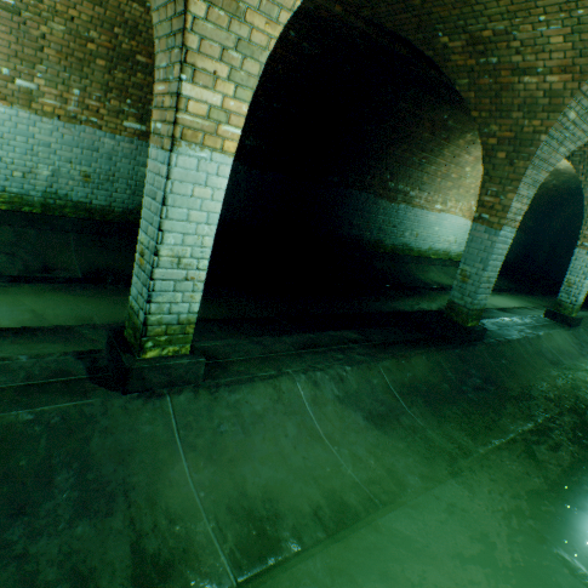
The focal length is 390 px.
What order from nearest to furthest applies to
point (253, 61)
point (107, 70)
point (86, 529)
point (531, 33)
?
point (86, 529) < point (253, 61) < point (531, 33) < point (107, 70)

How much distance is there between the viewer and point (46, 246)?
6267 mm

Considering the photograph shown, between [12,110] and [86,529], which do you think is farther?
[12,110]

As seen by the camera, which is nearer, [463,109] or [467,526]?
[467,526]

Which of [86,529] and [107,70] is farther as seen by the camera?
[107,70]

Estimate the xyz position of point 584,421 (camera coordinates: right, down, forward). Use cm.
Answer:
(413, 177, 568)

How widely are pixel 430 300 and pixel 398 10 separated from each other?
7.33m

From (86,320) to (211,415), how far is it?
8.78ft

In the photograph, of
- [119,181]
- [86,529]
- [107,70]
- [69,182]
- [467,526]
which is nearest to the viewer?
[86,529]

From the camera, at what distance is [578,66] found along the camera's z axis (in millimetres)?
4237

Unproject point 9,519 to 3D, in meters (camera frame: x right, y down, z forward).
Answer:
(-1.52, 1.19, 2.18)

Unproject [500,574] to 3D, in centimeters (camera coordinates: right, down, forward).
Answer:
(145, 196, 292)

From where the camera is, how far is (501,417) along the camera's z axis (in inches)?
191

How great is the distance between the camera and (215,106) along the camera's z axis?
257cm

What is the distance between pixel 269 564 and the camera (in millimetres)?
2428

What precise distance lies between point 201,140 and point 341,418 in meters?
2.76

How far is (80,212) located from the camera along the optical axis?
6834 mm

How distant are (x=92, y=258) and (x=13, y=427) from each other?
4642mm

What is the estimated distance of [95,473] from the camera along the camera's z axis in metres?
2.52

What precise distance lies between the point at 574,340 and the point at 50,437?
32.3 feet

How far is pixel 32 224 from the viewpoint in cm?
639

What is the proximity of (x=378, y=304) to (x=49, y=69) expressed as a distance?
296 inches

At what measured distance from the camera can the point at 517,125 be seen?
204 inches
